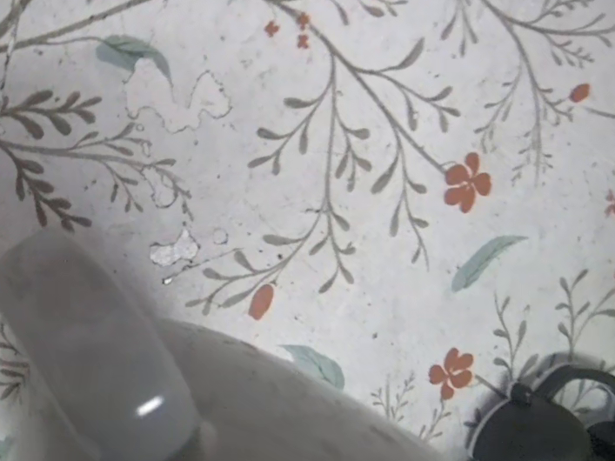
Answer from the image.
Question: Please tell me the depth of the spot at pixel (269,203) as seen from the camera. I need it in cm.
Answer: About 17.8 cm.

Question: What distance is the spot at pixel (603,429) from the camera at? I need it in cm.
Answer: That's 28.3 cm.

Question: Say how far the spot at pixel (603,429) is from the spot at pixel (269,203). I need it in cm.
Answer: Around 17.5 cm, point to point.

